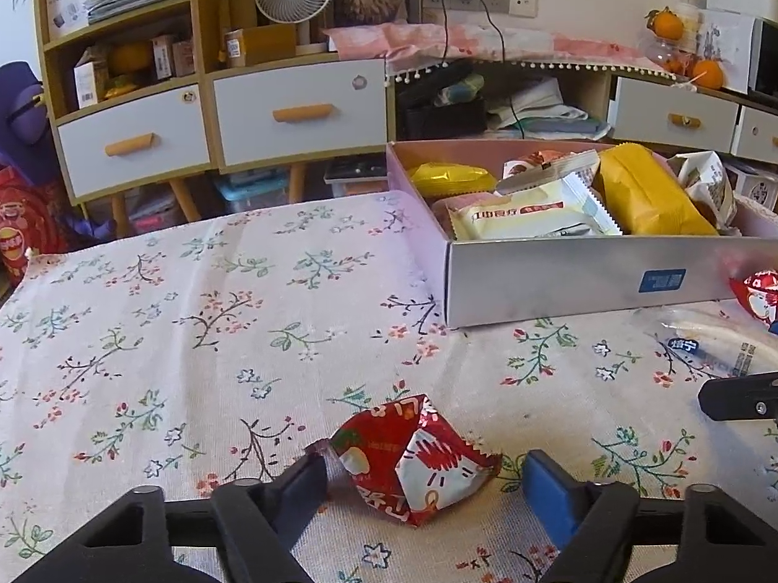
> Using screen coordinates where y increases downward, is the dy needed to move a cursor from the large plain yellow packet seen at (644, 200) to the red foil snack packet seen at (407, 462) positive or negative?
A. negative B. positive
B
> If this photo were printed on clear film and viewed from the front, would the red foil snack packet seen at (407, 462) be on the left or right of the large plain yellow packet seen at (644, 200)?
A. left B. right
A
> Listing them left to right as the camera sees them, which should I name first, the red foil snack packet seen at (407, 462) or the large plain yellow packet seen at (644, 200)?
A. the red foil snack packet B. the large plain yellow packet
A
